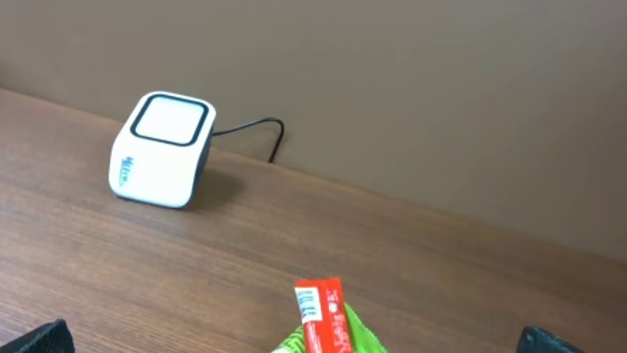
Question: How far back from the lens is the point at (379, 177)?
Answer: 25.0 inches

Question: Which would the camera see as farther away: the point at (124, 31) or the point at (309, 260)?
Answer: The point at (124, 31)

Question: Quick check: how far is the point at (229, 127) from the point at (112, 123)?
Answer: 6.8 inches

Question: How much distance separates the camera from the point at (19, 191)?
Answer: 17.5 inches

